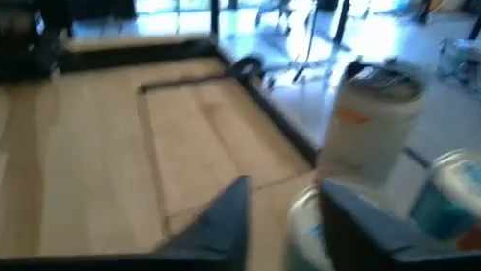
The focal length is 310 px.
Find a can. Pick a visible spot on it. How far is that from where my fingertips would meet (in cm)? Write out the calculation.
Where the fingertips would meet: pixel (292, 189), depth ≈ 10.9 cm
Can: pixel (378, 101), depth ≈ 18.6 cm
Forward = object depth − fingertip depth = 18.6 − 10.9 = 7.7 cm
Right of the fingertips ≈ 5.9 cm
Down from the fingertips ≈ -3.9 cm
Distance = √(forward² + right² + down²) = √(7.7² + 5.9² + (-3.9)²) = 10.5 cm
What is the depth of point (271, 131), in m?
0.498
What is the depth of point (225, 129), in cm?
49.1
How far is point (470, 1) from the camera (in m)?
4.706
